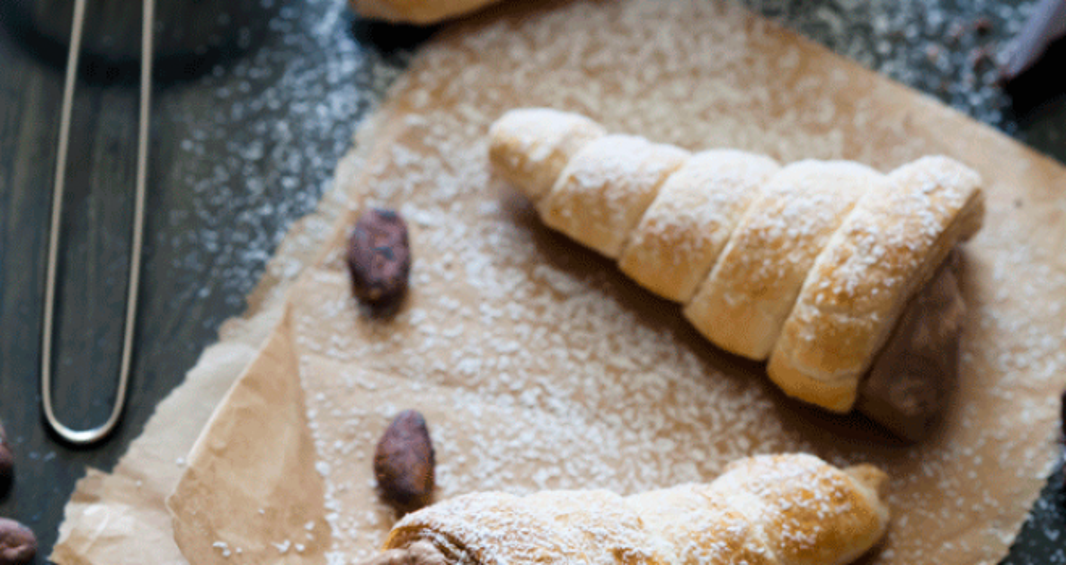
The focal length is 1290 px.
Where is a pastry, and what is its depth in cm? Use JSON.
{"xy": [756, 239], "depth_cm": 27.0}
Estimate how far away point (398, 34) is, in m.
0.319
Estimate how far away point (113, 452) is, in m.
0.273
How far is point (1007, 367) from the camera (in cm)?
28.4
